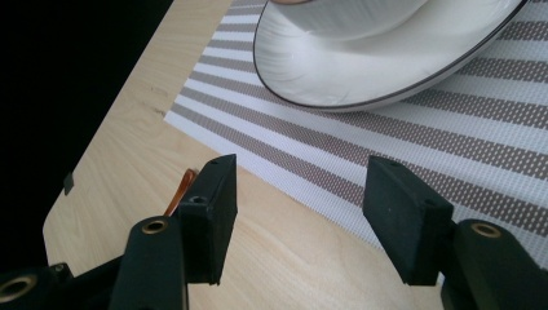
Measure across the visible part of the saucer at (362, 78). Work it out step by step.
Actual size ~ 14.5 cm
Edge pixels: (253, 57), (476, 55)
Apparent size = sqrt((476 - 253)**2 + (57 - 55)**2) = 223 px
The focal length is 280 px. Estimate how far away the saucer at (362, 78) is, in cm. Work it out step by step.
Depth = focal length * actual size / apparent size = 280 * 14.5 / 223 = 18.2 cm
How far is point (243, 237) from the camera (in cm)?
20.3
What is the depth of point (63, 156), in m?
0.55
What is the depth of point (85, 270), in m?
0.32
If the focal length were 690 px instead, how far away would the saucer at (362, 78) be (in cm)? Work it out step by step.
Depth = focal length * actual size / apparent size = 690 * 14.5 / 223 = 44.9 cm
